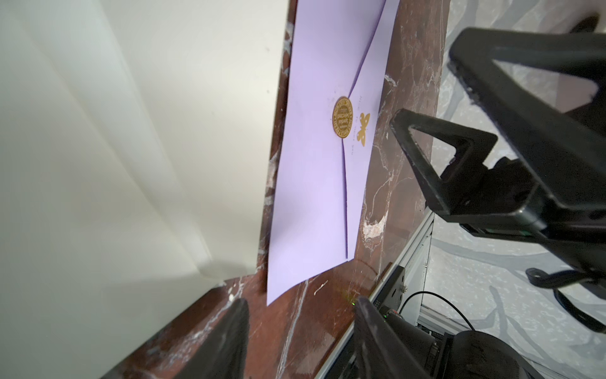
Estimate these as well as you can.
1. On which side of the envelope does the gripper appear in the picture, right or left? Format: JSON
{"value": "left"}
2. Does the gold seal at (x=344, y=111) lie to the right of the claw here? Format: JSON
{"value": true}
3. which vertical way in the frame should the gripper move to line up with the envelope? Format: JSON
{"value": "up"}
